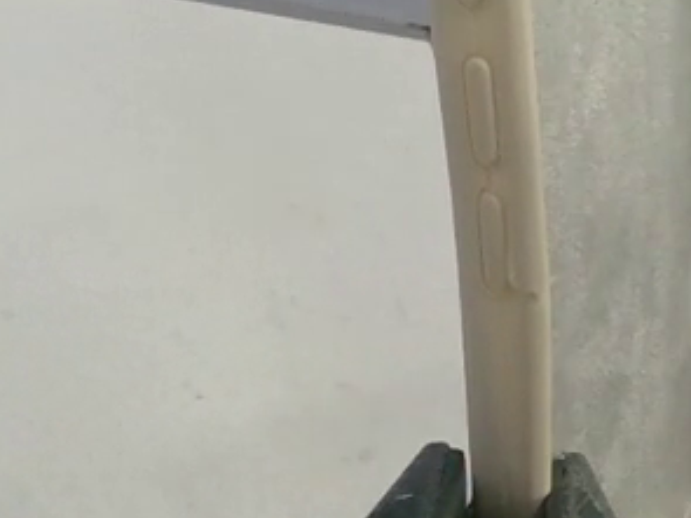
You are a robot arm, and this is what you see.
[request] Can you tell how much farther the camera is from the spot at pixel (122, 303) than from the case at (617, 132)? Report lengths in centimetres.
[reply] 37.5 centimeters
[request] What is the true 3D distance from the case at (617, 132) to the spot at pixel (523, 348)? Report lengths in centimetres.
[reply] 5.2 centimeters
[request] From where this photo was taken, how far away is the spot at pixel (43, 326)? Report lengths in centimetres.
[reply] 48.6 centimeters
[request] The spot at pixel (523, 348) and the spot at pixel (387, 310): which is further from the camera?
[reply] The spot at pixel (387, 310)
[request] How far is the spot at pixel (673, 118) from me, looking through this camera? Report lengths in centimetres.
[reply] 15.3 centimeters
